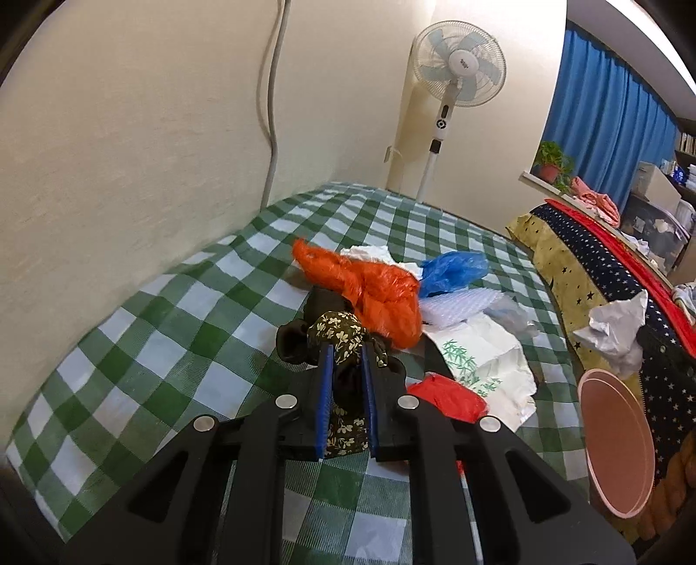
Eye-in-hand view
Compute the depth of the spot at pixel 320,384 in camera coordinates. 0.085 meters from the camera.
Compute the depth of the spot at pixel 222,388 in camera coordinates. 0.153 meters from the camera.
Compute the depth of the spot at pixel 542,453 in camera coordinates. 0.147 meters from the camera.
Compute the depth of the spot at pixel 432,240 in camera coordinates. 0.443 meters from the camera.
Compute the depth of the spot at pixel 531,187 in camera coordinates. 1.240 meters from the camera.
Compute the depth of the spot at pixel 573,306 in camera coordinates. 0.516 meters from the camera.
